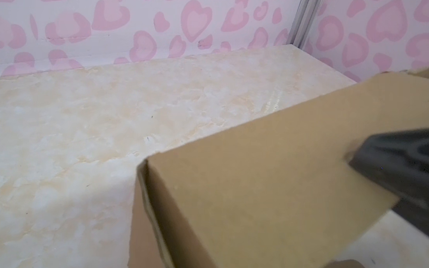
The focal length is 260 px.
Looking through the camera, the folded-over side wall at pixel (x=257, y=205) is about 7.5 centimetres away.
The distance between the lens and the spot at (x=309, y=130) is 10.6 centimetres.
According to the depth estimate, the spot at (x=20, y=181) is 25.0 centimetres from the camera.
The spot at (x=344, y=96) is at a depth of 13.2 centimetres.
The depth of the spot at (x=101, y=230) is 23.0 centimetres.
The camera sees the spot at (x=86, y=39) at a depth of 46.1 centimetres.
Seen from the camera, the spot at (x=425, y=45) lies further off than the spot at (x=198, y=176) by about 47.5 centimetres.
